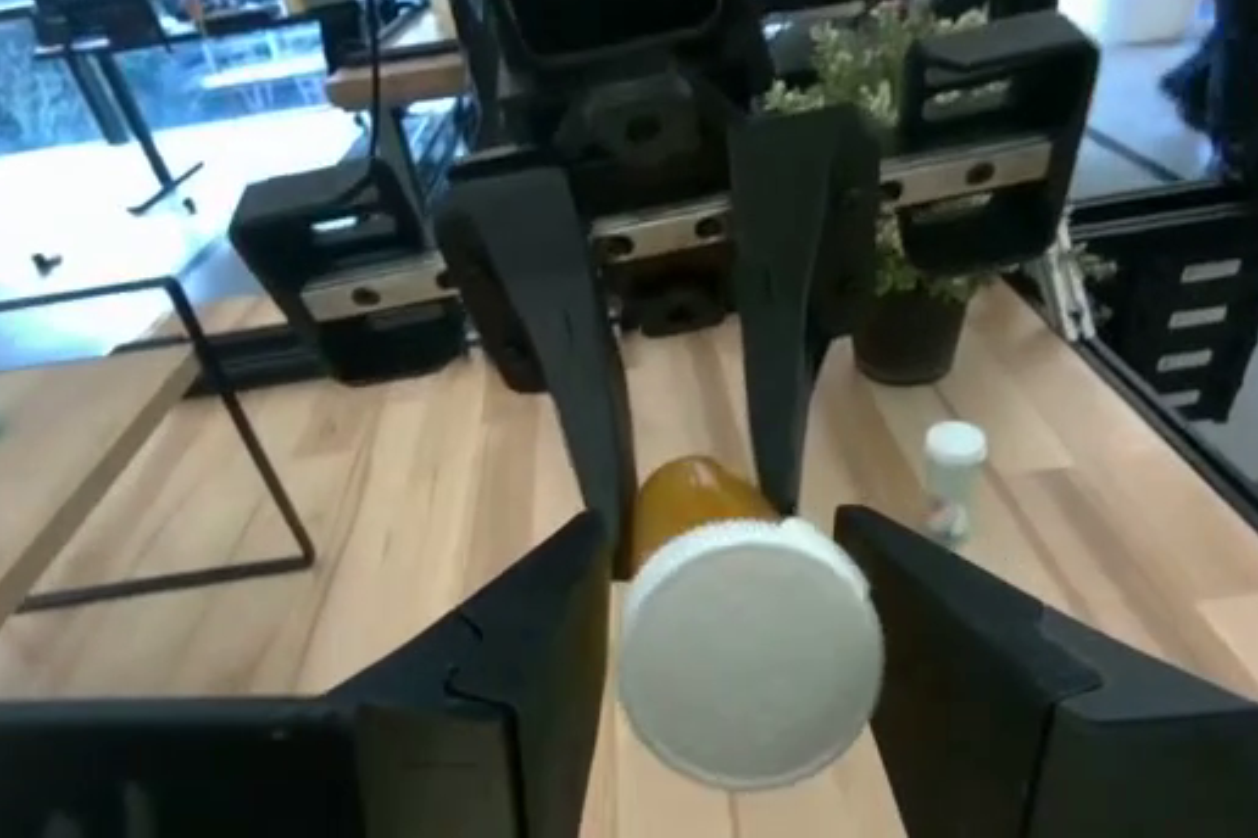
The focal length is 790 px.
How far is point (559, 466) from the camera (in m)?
0.50
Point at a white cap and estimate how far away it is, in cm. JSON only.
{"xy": [749, 644], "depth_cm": 7.5}
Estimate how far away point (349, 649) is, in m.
0.40
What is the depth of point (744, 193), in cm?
15.2
